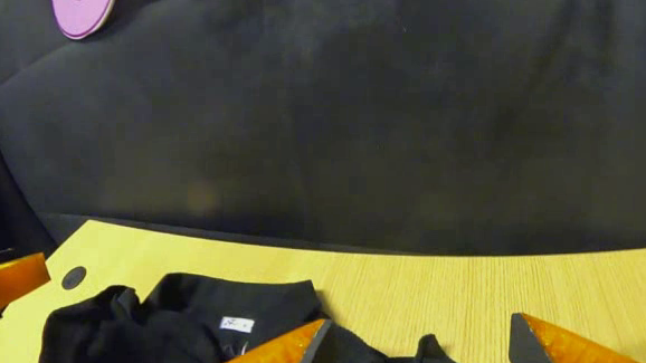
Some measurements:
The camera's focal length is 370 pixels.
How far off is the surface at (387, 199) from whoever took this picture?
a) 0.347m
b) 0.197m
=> a
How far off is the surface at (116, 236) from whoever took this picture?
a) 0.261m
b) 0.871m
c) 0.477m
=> c
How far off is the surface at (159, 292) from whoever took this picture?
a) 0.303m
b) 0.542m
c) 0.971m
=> a
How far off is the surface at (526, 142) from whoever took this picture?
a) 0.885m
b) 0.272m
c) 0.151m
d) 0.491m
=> b
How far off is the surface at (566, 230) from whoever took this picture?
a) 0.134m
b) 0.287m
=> b
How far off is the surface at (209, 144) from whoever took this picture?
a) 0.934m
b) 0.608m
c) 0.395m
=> c
